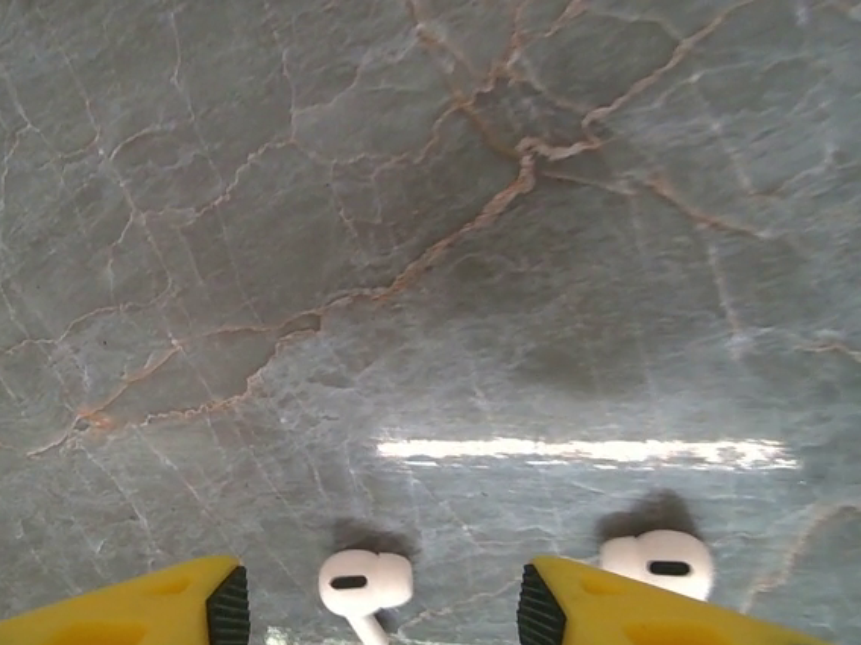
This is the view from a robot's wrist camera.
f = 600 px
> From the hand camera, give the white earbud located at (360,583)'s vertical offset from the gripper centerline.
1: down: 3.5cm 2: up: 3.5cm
1
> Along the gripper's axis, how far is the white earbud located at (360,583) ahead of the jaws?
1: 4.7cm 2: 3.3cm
2
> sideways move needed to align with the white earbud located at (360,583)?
left: 0.5cm
